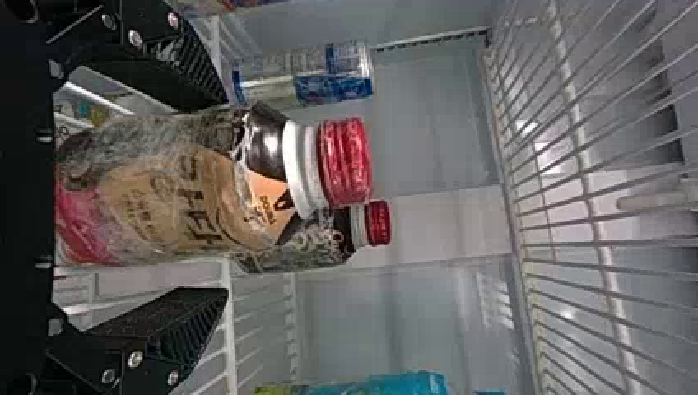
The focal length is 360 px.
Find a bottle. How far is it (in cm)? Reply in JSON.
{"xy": [183, 185], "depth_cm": 12.9}
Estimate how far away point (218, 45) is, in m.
0.314
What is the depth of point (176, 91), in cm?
14.6
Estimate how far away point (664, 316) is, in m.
0.389
